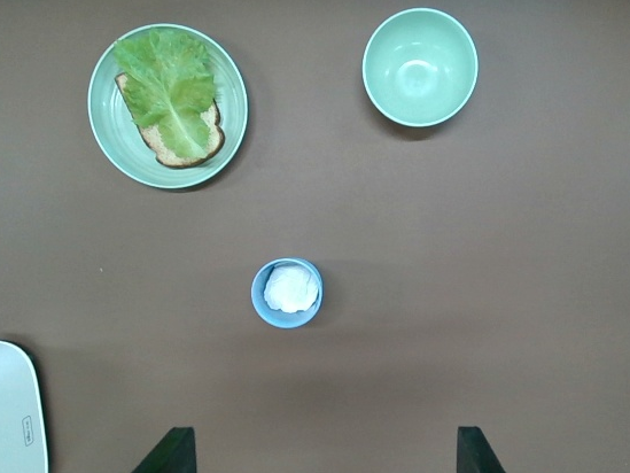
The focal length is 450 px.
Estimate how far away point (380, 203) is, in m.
0.589
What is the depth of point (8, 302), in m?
0.605
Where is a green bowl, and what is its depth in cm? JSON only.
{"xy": [419, 60], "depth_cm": 55.4}
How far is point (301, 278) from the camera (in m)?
0.571
